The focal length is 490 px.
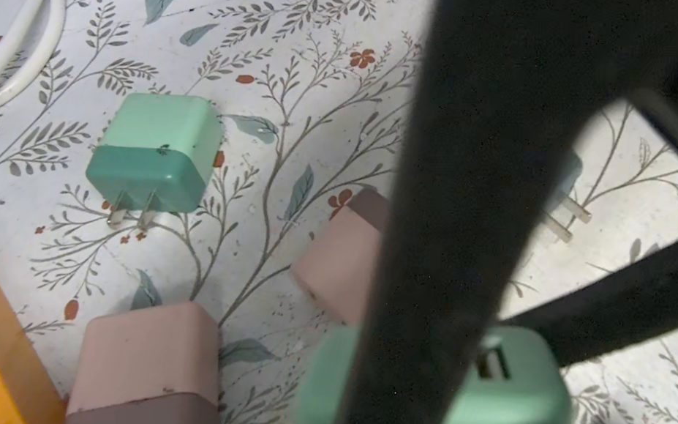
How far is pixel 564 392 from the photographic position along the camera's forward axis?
65mm

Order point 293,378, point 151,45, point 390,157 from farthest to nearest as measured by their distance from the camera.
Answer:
point 151,45 → point 390,157 → point 293,378

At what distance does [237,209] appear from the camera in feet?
0.789

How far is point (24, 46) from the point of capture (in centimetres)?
32.0

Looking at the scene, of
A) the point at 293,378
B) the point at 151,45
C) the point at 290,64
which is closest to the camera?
the point at 293,378

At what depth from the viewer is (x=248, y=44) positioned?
0.972 ft

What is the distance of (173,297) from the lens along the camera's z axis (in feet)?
0.730

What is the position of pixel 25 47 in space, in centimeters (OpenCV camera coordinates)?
(-17.3, -8.8, 32.0)

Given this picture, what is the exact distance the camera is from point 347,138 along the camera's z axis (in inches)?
9.89

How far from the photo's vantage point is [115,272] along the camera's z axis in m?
0.233

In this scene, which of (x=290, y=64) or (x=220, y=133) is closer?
(x=220, y=133)

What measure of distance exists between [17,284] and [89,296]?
3.3 cm

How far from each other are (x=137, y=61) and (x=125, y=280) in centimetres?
12.8

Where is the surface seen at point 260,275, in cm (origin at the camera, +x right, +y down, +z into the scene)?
(-3.1, 2.6, 22.1)

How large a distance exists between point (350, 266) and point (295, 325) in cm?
3.8

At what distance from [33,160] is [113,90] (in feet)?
0.165

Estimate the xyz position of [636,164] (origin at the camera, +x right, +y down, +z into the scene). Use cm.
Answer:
(14.5, -2.2, 21.7)

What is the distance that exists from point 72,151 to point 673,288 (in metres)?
0.273

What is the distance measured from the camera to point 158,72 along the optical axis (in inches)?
11.60

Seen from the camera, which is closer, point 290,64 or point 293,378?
point 293,378

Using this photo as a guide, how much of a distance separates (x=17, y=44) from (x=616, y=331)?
31.8cm

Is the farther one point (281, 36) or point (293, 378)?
point (281, 36)

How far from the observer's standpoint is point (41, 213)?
0.840ft
